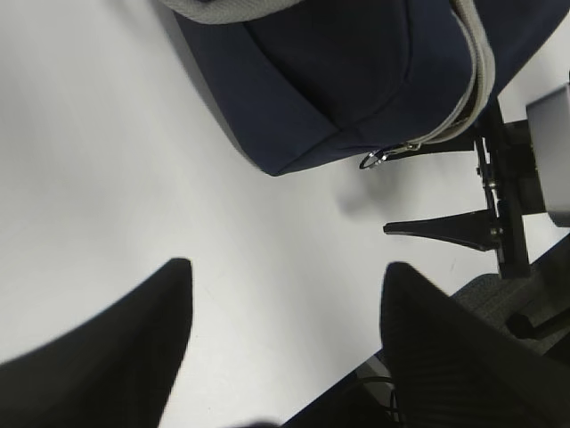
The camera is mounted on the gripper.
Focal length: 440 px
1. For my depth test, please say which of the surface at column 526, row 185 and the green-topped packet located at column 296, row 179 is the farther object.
not in the image
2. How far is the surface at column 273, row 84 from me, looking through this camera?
0.248 m
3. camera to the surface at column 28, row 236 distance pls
0.283 m
